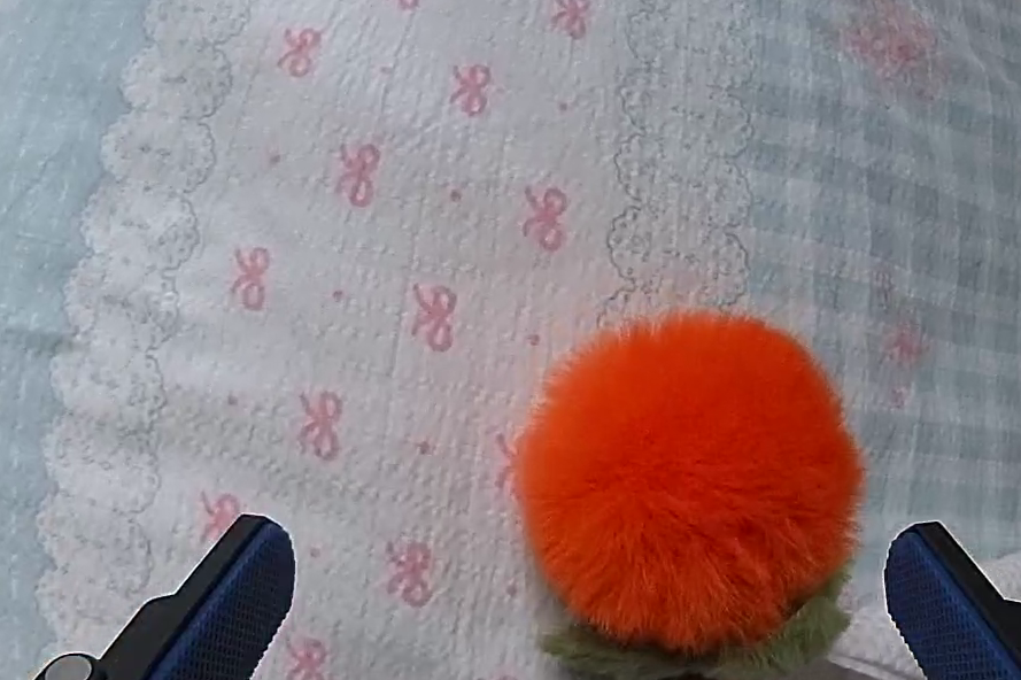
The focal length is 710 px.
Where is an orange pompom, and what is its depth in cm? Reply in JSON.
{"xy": [685, 457], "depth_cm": 12.1}
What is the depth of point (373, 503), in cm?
15.8
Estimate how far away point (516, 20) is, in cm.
18.2
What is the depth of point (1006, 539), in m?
0.188
